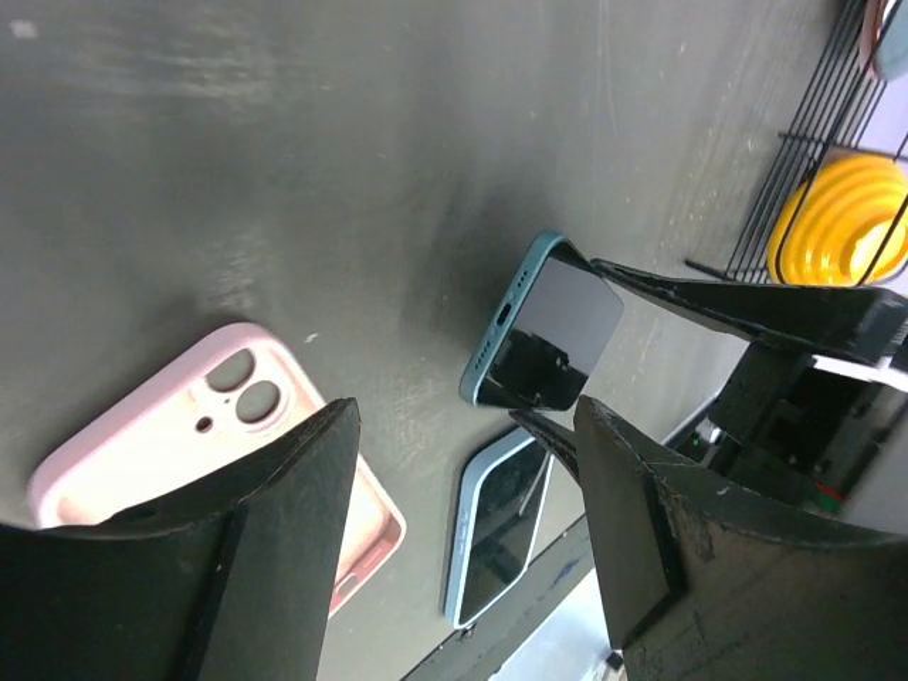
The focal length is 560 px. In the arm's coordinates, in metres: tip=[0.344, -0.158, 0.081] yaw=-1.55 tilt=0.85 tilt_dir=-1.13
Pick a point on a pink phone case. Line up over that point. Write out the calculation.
Pink phone case: at (175, 432)
Where the gripper would land: (325, 325)
Error right in the image ≈ -0.055 m
Error up in the image ≈ -0.011 m
Image right, in the arm's axes = (cos(yaw), sin(yaw)) = (cos(-1.55), sin(-1.55)) = (0.021, -1.000)
Image up, in the arm's axes = (-sin(yaw), cos(yaw)) = (1.000, 0.021)
Move = error right × image right + error up × image up = -0.055 × (0.021, -1.000) + (-0.011) × (1.000, 0.021) = (-0.012, 0.055) m
New position = tip + move = (0.344, -0.158) + (-0.012, 0.055) = (0.332, -0.103) m
Length of the move = √((-0.012)² + 0.055²) = 0.056 m
Lined up before the move (within 0.02 m)? 0.056 ≥ 0.02, so no
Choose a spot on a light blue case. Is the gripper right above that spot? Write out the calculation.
Light blue case: at (531, 266)
Where the gripper would land: (325, 325)
Error right in the image ≈ 0.060 m
Error up in the image ≈ 0.015 m
Image right, in the arm's axes = (cos(yaw), sin(yaw)) = (cos(-1.55), sin(-1.55)) = (0.021, -1.000)
Image up, in the arm's axes = (-sin(yaw), cos(yaw)) = (1.000, 0.021)
Move = error right × image right + error up × image up = 0.060 × (0.021, -1.000) + 0.015 × (1.000, 0.021) = (0.016, -0.060) m
New position = tip + move = (0.344, -0.158) + (0.016, -0.060) = (0.360, -0.218) m
Length of the move = √(0.016² + (-0.060)²) = 0.062 m
Lined up (within 0.02 m)? 0.062 ≥ 0.02, so no
